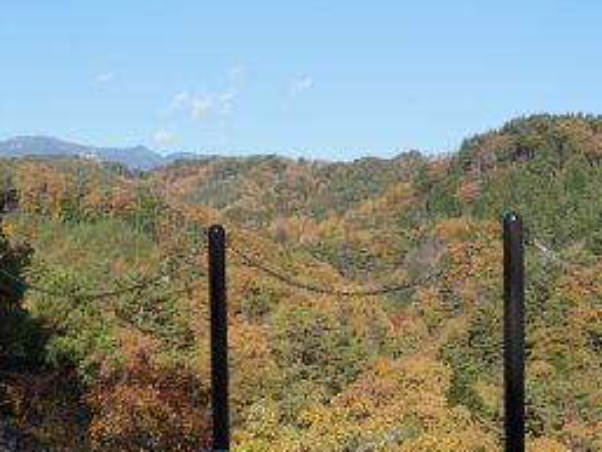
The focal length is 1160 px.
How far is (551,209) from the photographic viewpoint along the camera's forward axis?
62288mm

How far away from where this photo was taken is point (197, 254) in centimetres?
3855

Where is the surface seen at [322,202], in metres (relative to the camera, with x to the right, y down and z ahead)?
(1.20, -1.39, 71.18)

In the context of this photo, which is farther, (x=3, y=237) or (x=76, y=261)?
(x=76, y=261)

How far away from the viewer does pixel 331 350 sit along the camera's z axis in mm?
27548

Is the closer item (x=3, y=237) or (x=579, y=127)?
(x=3, y=237)

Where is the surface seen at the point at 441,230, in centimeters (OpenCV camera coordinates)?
(619, 25, 5329)

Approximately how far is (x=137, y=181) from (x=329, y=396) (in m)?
55.6

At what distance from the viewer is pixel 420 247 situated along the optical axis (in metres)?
53.3

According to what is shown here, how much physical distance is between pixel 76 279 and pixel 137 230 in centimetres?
2143

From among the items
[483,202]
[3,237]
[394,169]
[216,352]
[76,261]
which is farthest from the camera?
[394,169]

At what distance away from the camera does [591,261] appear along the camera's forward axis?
141 feet

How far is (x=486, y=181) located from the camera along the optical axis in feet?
221

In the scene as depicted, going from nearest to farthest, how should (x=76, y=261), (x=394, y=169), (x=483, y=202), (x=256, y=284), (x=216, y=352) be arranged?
1. (x=216, y=352)
2. (x=256, y=284)
3. (x=76, y=261)
4. (x=483, y=202)
5. (x=394, y=169)

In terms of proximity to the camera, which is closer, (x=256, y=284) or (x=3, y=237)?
(x=3, y=237)

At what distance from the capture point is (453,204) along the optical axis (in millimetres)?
64998

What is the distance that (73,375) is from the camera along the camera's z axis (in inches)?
786

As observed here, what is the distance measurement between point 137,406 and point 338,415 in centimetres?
426

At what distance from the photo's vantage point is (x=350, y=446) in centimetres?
1980

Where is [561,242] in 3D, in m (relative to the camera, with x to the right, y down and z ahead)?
(12.18, 0.84, 57.19)

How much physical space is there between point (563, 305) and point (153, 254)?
47.6 ft

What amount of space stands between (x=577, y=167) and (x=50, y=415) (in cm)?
5498

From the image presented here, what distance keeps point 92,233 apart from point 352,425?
2645 centimetres
